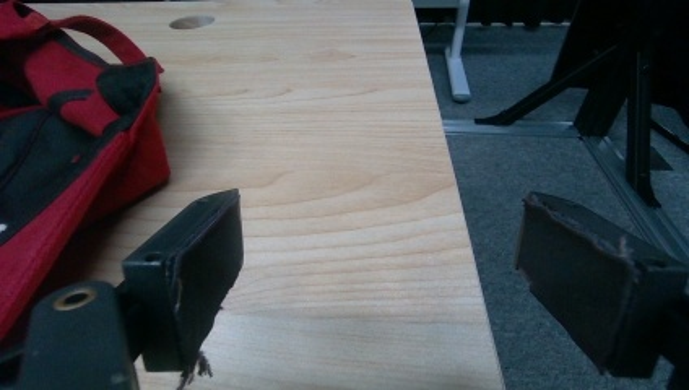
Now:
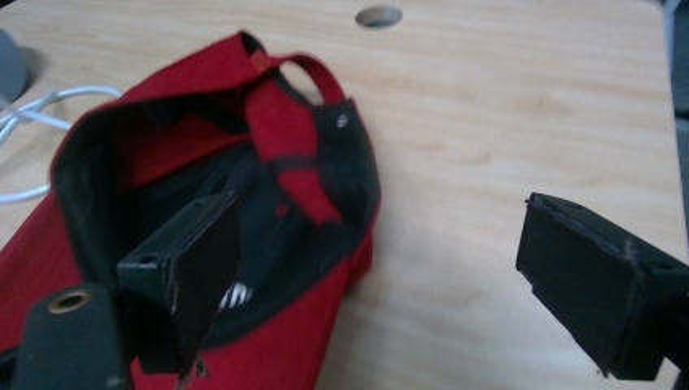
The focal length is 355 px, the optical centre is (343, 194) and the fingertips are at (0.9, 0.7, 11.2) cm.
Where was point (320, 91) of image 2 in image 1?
[118, 56]
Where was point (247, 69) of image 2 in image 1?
[18, 25]
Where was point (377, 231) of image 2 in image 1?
[184, 153]
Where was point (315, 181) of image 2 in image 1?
[98, 98]
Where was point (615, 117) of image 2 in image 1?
[386, 55]
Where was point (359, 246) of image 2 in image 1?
[135, 124]
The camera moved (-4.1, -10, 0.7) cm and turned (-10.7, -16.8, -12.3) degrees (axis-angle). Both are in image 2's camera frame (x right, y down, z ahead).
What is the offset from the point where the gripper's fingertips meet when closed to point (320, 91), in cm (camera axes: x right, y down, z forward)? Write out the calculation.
Same point in image 1: (118, 56)
Lens distortion: small
Without the rotation = (118, 56) rotated by (10.7, 16.8, 12.3) degrees = (268, -39)
Disparity in y = -39 − 91 = -130 px
Pixels from centre = -39 − 194 = -233 px
Depth = (focal length × move down − pixels from centre × move ahead) / disparity = (355 × (-10) − (-233) × 0.7) / (-130) = (-3550 − (-163.1)) / (-130) = -3386.9 / (-130) = 26.1 cm
Right of the camera = (x − centre x) × depth / focal length = (320 − 343) × 26.1 / 355 = -1.7 cm
Down from the camera = (y − centre y) × depth / focal length = (91 − 194) × 26.1 / 355 = -7.6 cm
Offset = (right, down, depth) − fingertips = (-1.7, -7.6, 26.1) − (0.9, 0.7, 11.2) = (-2.6, -8.3, 14.9) cm
Between the fingers? no
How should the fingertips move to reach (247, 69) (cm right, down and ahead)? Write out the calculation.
Same point in image 1: (18, 25)
Lens distortion: small
Without the rotation = (18, 25) rotated by (10.7, 16.8, 12.3) degrees = (191, -76)
Disparity in y = -76 − 69 = -145 px
Pixels from centre = -76 − 194 = -270 px
Depth = (focal length × move down − pixels from centre × move ahead) / disparity = (355 × (-10) − (-270) × 0.7) / (-145) = (-3550 − (-189)) / (-145) = -3361 / (-145) = 23.2 cm
Right of the camera = (x − centre x) × depth / focal length = (247 − 343) × 23.2 / 355 = -6.3 cm
Down from the camera = (y − centre y) × depth / focal length = (69 − 194) × 23.2 / 355 = -8.2 cm
Offset = (right, down, depth) − fingertips = (-6.3, -8.2, 23.2) − (0.9, 0.7, 11.2) = (-7.2, -8.9, 12.0) cm
Between the fingers? no
